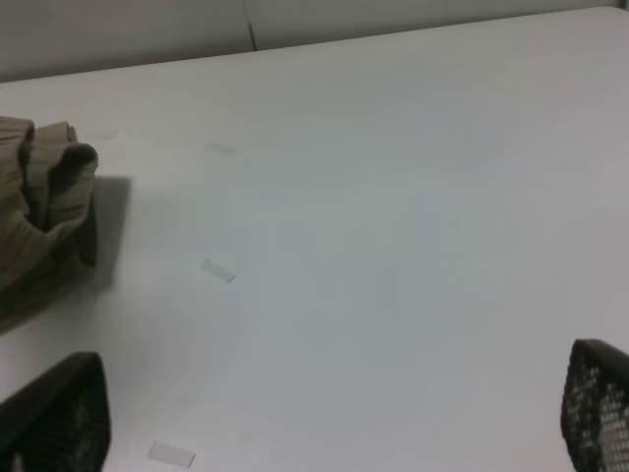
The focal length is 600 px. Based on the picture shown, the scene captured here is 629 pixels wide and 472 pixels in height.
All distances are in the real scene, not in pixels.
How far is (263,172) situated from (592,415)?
0.460m

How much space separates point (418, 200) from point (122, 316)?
258 millimetres

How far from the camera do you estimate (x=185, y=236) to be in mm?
510

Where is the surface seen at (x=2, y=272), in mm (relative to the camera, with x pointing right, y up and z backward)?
(-222, -26, -427)

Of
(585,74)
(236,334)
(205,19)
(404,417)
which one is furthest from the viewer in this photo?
(205,19)

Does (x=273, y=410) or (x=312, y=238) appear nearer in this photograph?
(x=273, y=410)

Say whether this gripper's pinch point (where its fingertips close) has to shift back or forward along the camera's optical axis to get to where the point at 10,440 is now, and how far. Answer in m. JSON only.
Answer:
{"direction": "back", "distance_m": 0.028}

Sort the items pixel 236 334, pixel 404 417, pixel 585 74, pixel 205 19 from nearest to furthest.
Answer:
pixel 404 417 < pixel 236 334 < pixel 585 74 < pixel 205 19

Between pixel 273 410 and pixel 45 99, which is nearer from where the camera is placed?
pixel 273 410

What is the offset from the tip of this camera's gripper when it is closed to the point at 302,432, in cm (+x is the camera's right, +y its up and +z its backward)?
(-1.2, -9.7, -26.8)

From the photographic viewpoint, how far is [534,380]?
15.57 inches

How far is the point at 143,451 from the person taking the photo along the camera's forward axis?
39.1 centimetres

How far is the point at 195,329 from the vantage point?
448 mm

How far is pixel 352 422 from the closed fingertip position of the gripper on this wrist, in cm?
28.5

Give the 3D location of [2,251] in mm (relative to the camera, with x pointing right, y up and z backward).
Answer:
(-217, -10, -418)

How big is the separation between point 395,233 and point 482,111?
17.3 centimetres

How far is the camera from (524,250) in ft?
1.524

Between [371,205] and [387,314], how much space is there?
0.111 m

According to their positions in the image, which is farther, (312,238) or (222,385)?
(312,238)

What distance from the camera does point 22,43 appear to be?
0.698m

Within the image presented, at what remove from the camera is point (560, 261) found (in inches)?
17.88

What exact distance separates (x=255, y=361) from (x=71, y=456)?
1.035ft

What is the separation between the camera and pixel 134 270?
49.2cm

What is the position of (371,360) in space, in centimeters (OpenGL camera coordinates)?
(3.9, -8.6, -41.7)

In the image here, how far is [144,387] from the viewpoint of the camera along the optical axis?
1.383 ft

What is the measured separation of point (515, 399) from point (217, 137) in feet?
1.198

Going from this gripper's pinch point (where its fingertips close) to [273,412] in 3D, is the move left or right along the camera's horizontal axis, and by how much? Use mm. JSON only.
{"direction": "left", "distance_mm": 31}
